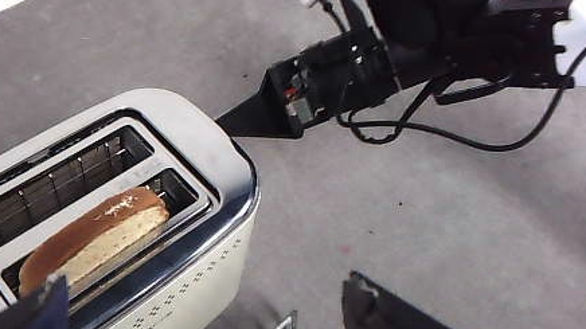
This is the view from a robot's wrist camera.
### Which vertical line of a 3x3 composition grid lies closer to the toaster: right or left? Format: JSON
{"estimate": "left"}

### In an unaltered print of this photo, which half, left or right, should you tell a friend to check for the toaster? Format: JSON
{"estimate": "left"}

